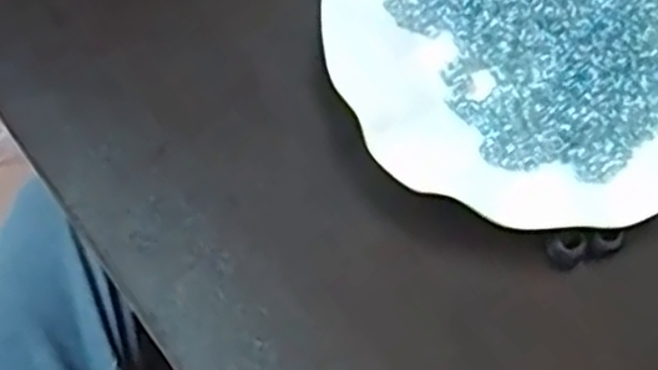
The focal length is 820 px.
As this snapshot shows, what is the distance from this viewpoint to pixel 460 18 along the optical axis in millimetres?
360

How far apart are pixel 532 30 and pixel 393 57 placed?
65 millimetres

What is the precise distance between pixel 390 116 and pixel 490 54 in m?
0.062

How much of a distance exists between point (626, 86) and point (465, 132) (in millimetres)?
74

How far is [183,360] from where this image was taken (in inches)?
13.64

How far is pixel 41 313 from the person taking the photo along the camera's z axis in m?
0.522

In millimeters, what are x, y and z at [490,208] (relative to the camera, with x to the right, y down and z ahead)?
(64, 9, 318)

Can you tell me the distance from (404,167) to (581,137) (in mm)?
78

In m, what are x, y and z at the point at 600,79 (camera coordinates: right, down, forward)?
(0.117, -0.046, 0.344)

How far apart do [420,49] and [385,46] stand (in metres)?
0.018

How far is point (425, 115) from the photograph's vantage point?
0.336m

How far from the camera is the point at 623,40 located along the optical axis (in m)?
0.350

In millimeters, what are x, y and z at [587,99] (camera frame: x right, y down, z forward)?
(110, -37, 341)

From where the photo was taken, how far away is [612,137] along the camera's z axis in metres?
0.334

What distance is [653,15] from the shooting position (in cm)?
35.4

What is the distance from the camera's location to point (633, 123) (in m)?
0.336

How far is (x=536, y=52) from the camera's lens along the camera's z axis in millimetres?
353

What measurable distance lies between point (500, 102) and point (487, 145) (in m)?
0.024
